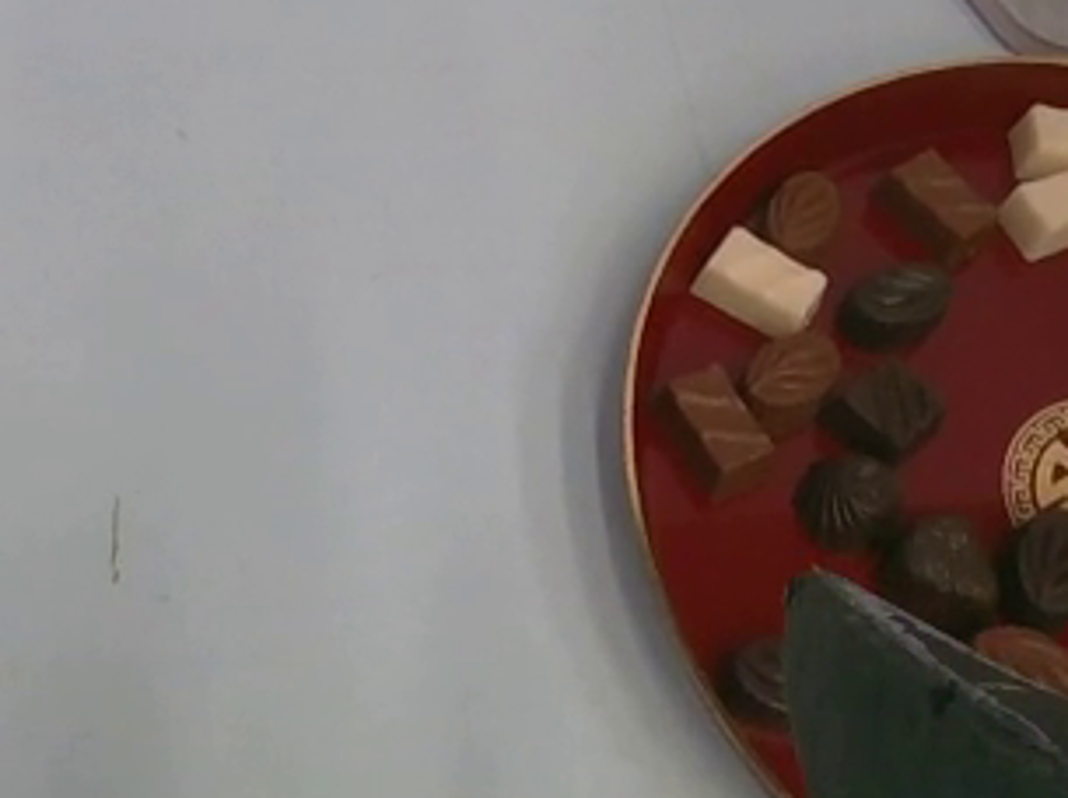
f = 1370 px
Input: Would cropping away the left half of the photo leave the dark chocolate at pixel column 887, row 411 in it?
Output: yes
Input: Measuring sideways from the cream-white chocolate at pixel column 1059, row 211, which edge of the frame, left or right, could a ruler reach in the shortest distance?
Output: right
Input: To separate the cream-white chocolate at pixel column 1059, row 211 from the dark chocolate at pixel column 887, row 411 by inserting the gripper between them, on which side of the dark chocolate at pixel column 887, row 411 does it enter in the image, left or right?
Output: right
